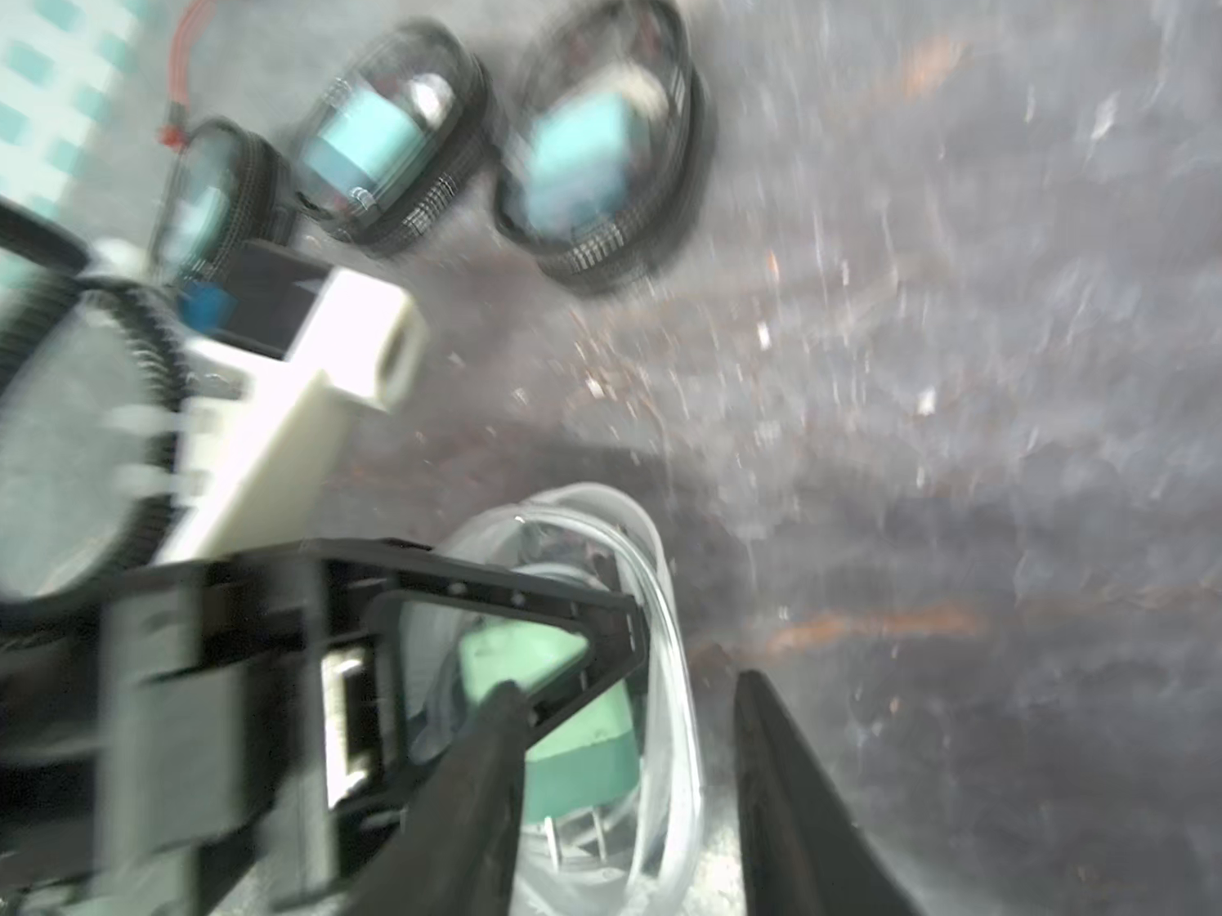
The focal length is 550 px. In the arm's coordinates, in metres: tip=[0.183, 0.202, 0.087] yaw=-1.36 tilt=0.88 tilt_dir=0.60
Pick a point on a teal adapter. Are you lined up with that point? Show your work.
Teal adapter: at (580, 743)
Going straight down, the gripper lands at: (735, 680)
Gap right in the picture ≈ -0.030 m
Gap up in the picture ≈ -0.011 m
Picture right, in the arm's axes = (cos(yaw), sin(yaw)) = (cos(-1.36), sin(-1.36)) = (0.209, -0.978)
Picture up, in the arm's axes = (-sin(yaw), cos(yaw)) = (0.978, 0.209)
Move = gap right × picture right + gap up × picture up = -0.030 × (0.209, -0.978) + (-0.011) × (0.978, 0.209) = (-0.017, 0.027) m
Target = tip + move = (0.183, 0.202) + (-0.017, 0.027) = (0.166, 0.229) m
Distance to move = √((-0.017)² + 0.027²) = 0.032 m
Lined up (within 0.02 m)? 0.032 ≥ 0.02, so no
